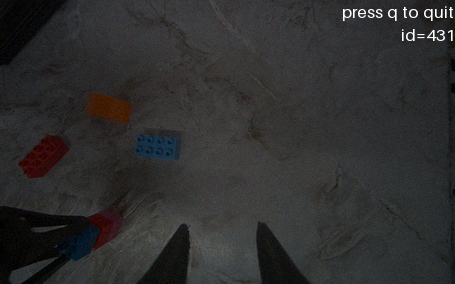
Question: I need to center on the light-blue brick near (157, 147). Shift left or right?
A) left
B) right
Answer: A

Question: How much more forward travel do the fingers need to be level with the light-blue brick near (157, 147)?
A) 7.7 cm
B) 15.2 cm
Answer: B

